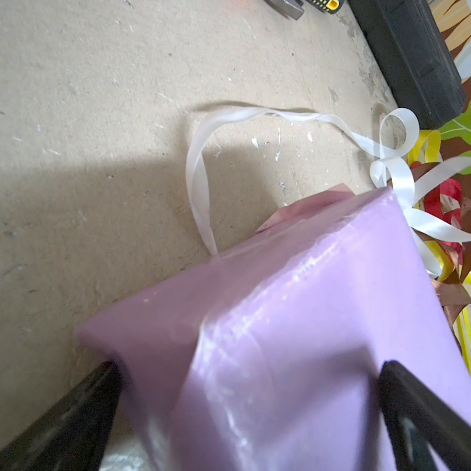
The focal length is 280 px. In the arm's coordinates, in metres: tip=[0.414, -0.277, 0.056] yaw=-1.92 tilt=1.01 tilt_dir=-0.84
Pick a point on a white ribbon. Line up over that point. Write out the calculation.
White ribbon: at (389, 167)
Going straight down, the gripper lands at: (252, 378)
Error right in the picture ≈ 0.219 m
Error up in the picture ≈ 0.179 m
Picture right, in the arm's axes = (cos(yaw), sin(yaw)) = (cos(-1.92), sin(-1.92)) = (-0.342, -0.940)
Picture up, in the arm's axes = (-sin(yaw), cos(yaw)) = (0.940, -0.342)
Move = error right × picture right + error up × picture up = 0.219 × (-0.342, -0.940) + 0.179 × (0.940, -0.342) = (0.093, -0.267) m
Target = tip + move = (0.414, -0.277) + (0.093, -0.267) = (0.507, -0.544) m
Distance to move = √(0.093² + (-0.267)²) = 0.283 m
Lined up already (within 0.02 m)? 0.283 ≥ 0.02, so no
